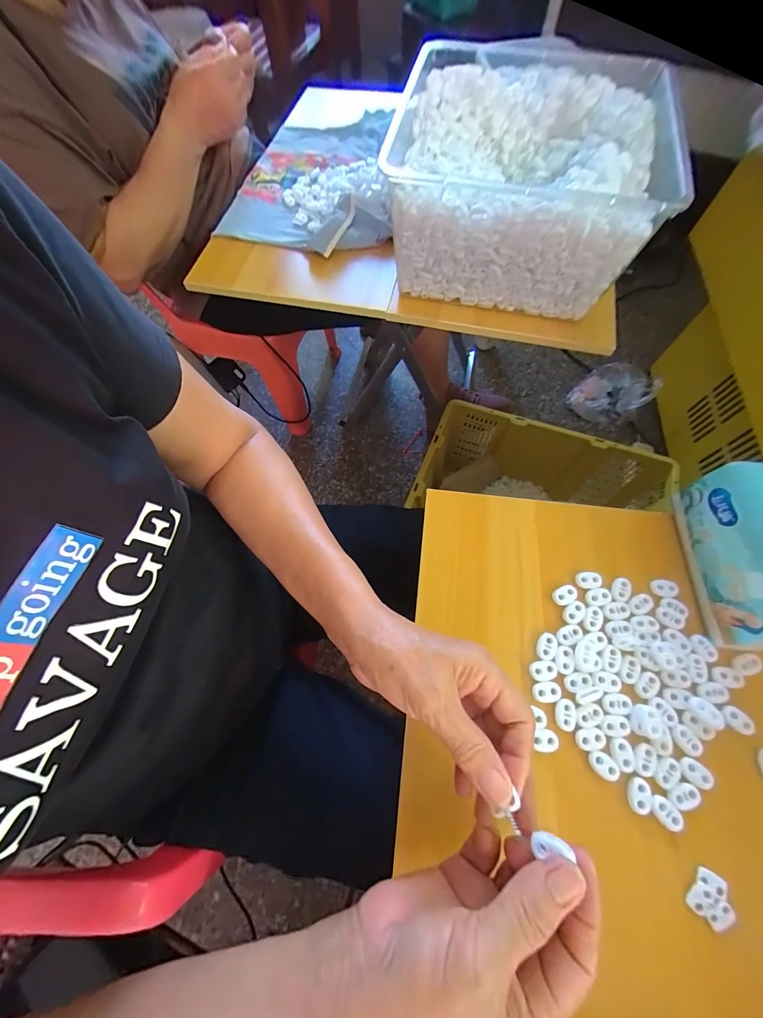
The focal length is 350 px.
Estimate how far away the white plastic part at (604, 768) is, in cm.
26.6
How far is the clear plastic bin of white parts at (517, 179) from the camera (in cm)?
45.7
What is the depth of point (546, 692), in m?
0.284
